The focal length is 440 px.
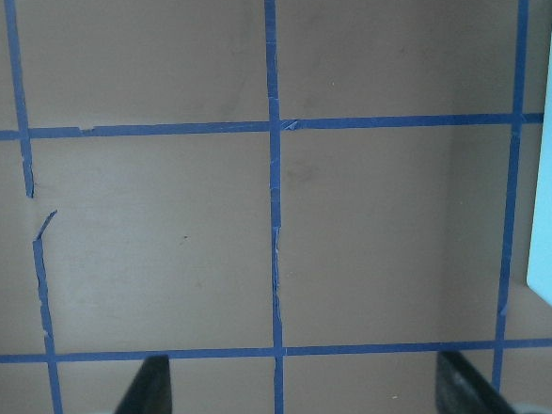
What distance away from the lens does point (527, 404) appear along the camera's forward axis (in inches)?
19.42

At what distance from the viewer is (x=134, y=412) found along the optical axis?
110mm

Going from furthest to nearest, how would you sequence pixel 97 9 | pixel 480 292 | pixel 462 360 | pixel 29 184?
pixel 480 292 > pixel 29 184 > pixel 97 9 > pixel 462 360

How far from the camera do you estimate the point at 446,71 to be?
0.421 metres

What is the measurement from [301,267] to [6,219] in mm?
307

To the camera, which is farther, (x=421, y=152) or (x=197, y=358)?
(x=197, y=358)

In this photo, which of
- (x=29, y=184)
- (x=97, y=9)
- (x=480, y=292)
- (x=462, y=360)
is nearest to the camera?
(x=462, y=360)

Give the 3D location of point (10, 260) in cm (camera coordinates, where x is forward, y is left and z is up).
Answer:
(45.0, 27.6, -5.5)

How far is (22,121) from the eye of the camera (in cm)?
42.3

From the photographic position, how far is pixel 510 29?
1.362ft

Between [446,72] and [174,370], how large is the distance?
1.363 feet

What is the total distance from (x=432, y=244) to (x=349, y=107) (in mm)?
165

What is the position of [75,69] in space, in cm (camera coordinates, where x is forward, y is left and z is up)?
(41.4, 19.2, 13.2)

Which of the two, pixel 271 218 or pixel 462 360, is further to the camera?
pixel 271 218

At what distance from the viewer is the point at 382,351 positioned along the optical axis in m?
0.478

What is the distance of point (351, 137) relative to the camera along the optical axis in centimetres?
43.2

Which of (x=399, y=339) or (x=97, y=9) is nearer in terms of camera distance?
(x=97, y=9)

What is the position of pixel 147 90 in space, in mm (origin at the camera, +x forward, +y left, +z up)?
(419, 124, 112)

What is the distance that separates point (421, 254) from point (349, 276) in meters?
0.078

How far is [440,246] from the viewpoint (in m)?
0.456

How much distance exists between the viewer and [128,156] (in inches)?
16.99

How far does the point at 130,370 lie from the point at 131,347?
0.027 metres

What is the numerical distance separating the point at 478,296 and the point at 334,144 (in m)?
0.224
